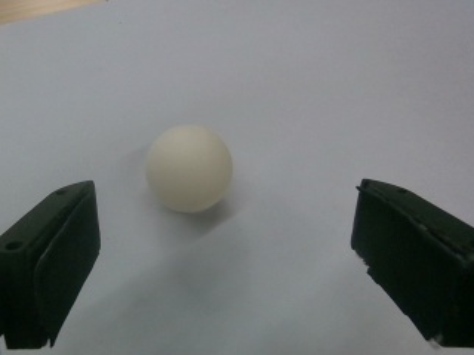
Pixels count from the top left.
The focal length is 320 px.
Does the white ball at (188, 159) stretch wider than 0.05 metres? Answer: no
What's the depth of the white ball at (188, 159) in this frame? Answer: 13.3 centimetres
